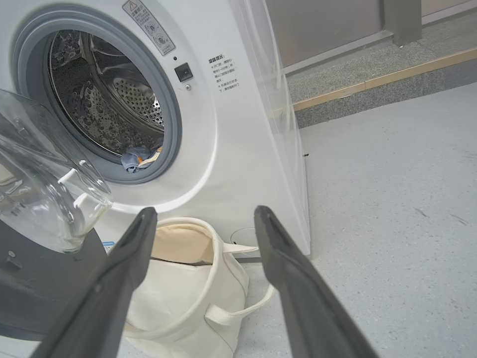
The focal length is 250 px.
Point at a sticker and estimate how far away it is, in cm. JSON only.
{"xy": [221, 63], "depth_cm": 32.8}
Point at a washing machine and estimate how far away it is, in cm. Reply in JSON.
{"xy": [153, 75], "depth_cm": 37.5}
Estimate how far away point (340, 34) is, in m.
1.026
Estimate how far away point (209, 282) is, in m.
0.380
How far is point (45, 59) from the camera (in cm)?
47.7
